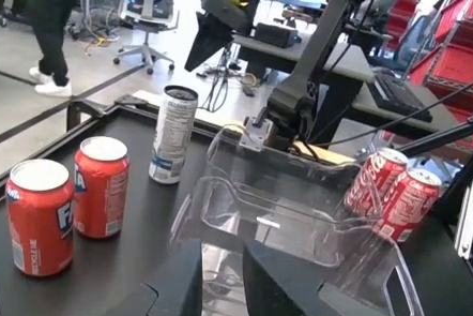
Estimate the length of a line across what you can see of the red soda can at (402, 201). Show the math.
Actual size ≈ 6.5 cm
Edge pixels: (389, 191), (422, 216)
Size in the image = √((422 - 389)² + (216 - 191)²) = 41 px
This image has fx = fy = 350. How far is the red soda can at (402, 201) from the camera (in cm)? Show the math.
Distance = focal length × actual size / size in the image = 350 × 6.5 / 41 = 55.5 cm
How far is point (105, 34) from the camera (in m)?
4.97
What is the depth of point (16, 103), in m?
2.83
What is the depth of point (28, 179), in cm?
33.9
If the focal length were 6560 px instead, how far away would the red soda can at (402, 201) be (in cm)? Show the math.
Distance = focal length × actual size / size in the image = 6560 × 6.5 / 41 = 1040.0 cm
